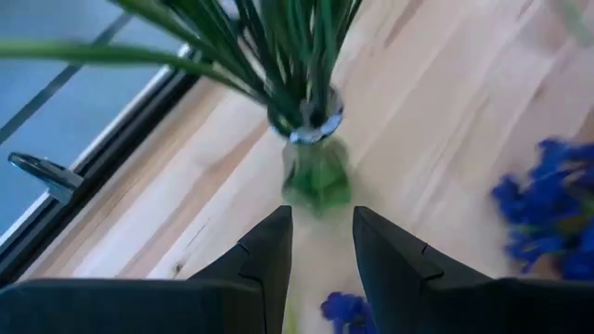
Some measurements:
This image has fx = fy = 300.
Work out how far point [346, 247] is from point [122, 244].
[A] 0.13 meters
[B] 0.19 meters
[B] 0.19 meters

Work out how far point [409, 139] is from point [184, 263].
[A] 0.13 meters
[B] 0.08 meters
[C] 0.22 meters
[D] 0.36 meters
[C] 0.22 meters

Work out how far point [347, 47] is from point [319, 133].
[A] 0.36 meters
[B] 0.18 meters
[B] 0.18 meters

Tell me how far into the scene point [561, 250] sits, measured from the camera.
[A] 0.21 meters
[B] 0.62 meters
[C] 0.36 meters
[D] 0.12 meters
[A] 0.21 meters

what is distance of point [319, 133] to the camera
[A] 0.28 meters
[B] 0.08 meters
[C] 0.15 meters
[C] 0.15 meters

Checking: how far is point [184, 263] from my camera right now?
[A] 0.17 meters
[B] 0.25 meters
[B] 0.25 meters

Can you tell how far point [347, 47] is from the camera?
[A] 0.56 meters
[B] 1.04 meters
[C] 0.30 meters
[C] 0.30 meters

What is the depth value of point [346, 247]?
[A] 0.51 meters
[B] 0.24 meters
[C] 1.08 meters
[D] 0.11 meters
[B] 0.24 meters

